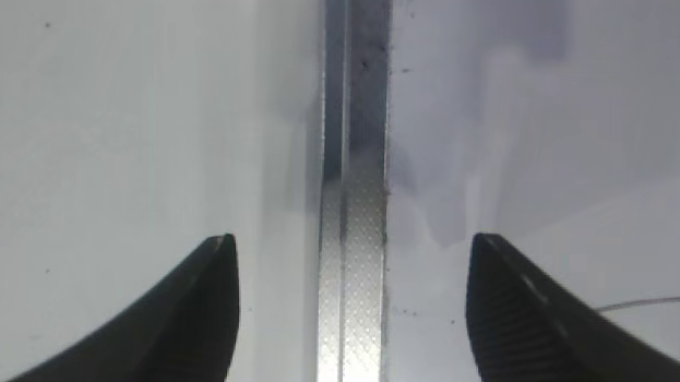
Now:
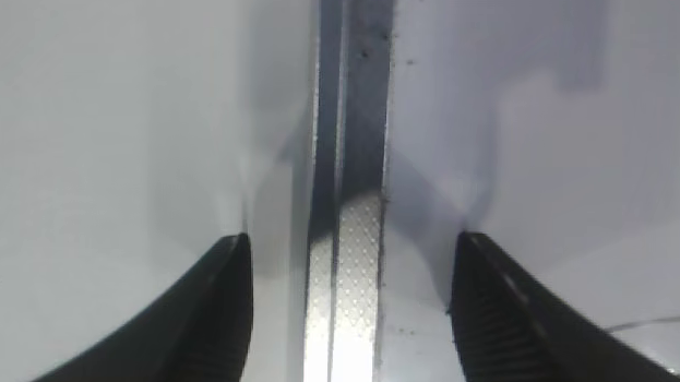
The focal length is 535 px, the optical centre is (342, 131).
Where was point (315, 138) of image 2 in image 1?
[323, 137]
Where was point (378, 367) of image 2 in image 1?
[385, 344]
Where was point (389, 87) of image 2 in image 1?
[387, 92]
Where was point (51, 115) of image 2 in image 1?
[100, 122]
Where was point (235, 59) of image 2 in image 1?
[254, 71]
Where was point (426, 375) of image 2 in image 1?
[429, 353]
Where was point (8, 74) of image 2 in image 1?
[64, 88]
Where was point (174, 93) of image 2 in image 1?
[202, 101]
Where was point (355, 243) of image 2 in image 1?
[361, 232]
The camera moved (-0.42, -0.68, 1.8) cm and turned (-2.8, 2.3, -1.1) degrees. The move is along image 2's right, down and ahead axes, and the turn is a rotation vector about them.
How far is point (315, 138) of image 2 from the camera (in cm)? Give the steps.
In image 1: (323, 137)
Lens distortion: small
Without the rotation = (323, 137) rotated by (2.8, -2.3, 1.1) degrees = (302, 110)
Parallax in y = 110 - 138 = -28 px
Pixels from centre = 110 - 131 = -21 px
Depth = (focal length * move down - pixels from centre * move ahead) / parallax = (535 * (-0.68) - (-21) * 1.8) / (-28) = (-363.8 - (-37.8)) / (-28) = -326 / (-28) = 11.6 cm
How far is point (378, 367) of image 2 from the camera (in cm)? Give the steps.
In image 1: (385, 344)
Lens distortion: small
Without the rotation = (385, 344) rotated by (2.8, -2.3, 1.1) degrees = (359, 314)
Parallax in y = 314 - 367 = -53 px
Pixels from centre = 314 - 131 = 183 px
Depth = (focal length * move down - pixels from centre * move ahead) / parallax = (535 * (-0.68) - 183 * 1.8) / (-53) = (-363.8 - 329.4) / (-53) = -693.2 / (-53) = 13.1 cm
